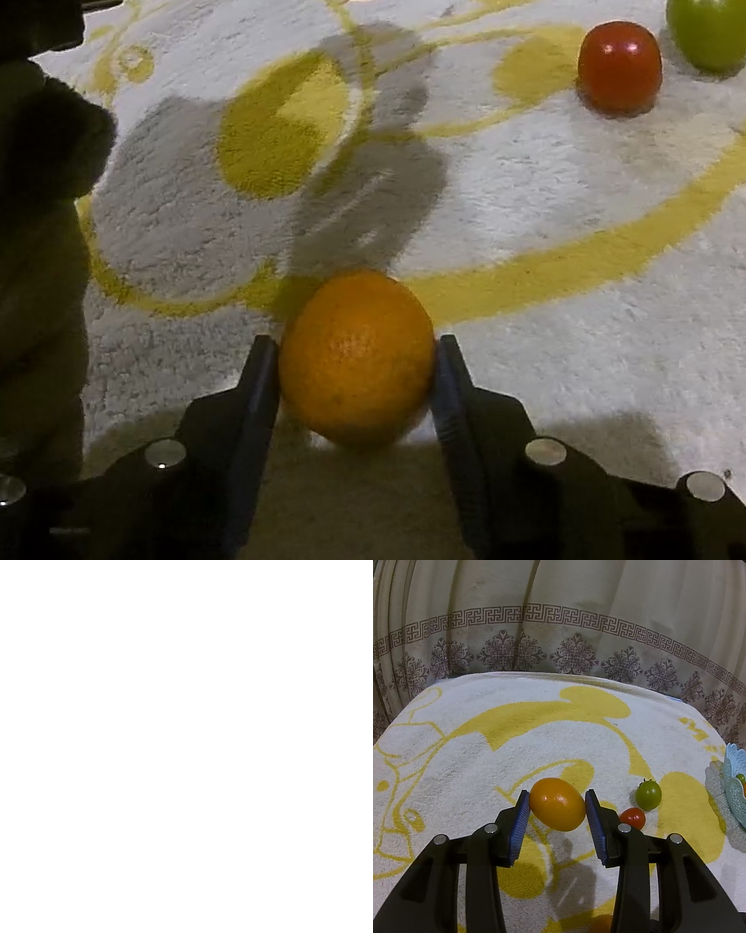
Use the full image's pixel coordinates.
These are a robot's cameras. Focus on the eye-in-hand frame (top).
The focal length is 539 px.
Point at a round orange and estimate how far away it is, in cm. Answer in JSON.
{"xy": [357, 367], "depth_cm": 10.7}
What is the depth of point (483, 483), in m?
0.072
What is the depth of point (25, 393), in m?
0.080
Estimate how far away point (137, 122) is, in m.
0.236
